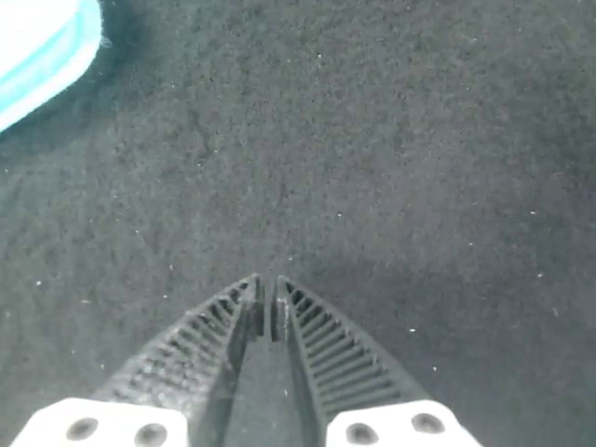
How far is pixel column 403, row 271 from me, looking through this camera? Report lengths in centimeters. Format: JSON
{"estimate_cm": 14.9}
How far is pixel column 548, row 85 from me, looking through this camera? Report lengths in centimeters. Format: JSON
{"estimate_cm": 15.9}
How far is pixel column 509, row 144 from me, looking through this camera? Report lengths in centimeters. Format: JSON
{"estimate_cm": 15.6}
How far is pixel column 545, row 424 from me, looking through this camera? Report lengths in centimeters. Format: JSON
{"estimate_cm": 13.7}
How far is pixel column 211, row 17 from me, looking through this camera? Report lengths in centimeters. Format: JSON
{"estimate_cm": 17.1}
How far is pixel column 53, row 382 from me, looking through this camera? Report lengths in centimeters. Format: JSON
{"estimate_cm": 14.8}
